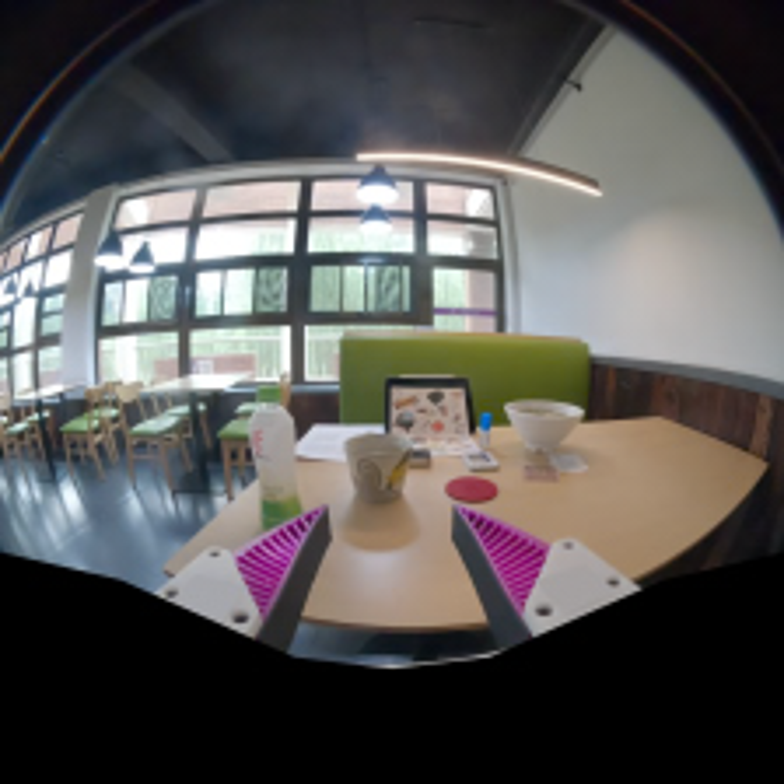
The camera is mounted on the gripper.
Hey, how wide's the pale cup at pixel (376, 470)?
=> 7.8 cm.
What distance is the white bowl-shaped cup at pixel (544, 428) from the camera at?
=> 60.2 cm.
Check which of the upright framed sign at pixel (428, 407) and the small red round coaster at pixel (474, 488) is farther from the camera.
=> The upright framed sign.
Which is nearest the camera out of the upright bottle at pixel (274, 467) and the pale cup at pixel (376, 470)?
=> The upright bottle.
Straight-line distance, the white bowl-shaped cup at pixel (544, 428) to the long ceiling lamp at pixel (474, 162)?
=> 116.9 cm.
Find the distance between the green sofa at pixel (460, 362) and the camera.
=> 144.0 cm.
